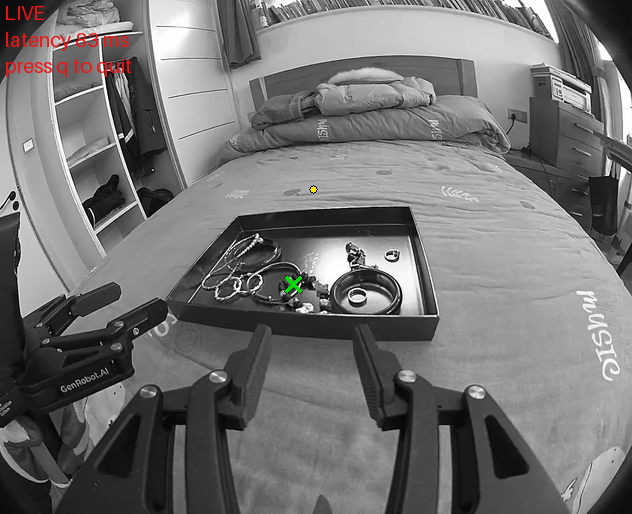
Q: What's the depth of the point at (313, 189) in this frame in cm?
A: 55.7
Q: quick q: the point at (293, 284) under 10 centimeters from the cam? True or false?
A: false
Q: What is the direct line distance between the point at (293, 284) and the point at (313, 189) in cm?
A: 33.5
